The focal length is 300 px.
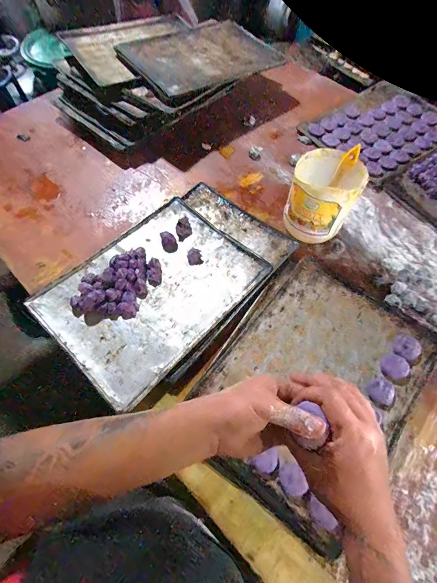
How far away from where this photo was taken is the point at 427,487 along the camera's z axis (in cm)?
52.2

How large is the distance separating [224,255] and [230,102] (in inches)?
20.25

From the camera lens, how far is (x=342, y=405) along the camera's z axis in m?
0.308

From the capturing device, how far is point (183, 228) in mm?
747

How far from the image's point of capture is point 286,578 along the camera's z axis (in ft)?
1.533

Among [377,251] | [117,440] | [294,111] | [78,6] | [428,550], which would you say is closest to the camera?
[117,440]

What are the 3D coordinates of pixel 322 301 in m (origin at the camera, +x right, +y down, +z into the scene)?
(0.230, 0.023, 0.661)

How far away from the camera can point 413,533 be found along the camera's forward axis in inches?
19.32

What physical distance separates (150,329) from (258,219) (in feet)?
1.299

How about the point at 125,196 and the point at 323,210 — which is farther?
the point at 125,196

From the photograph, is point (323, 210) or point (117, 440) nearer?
point (117, 440)

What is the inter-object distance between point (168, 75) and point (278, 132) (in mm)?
367

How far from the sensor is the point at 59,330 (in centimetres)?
61.6

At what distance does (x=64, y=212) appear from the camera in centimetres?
81.1

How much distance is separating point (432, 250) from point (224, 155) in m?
0.626

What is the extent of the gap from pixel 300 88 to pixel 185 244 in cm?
83.8

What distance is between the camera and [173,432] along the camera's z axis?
0.335m

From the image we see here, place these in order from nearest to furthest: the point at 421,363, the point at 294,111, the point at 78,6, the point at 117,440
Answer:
the point at 117,440 → the point at 421,363 → the point at 294,111 → the point at 78,6

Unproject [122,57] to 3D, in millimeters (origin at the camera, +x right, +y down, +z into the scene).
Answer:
(-295, -716, 917)

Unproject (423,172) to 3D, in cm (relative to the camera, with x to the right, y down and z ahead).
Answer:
(58.6, -33.9, 85.9)

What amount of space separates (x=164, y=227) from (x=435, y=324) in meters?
0.659

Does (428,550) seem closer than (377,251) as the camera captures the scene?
Yes

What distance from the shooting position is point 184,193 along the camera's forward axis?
2.720 feet
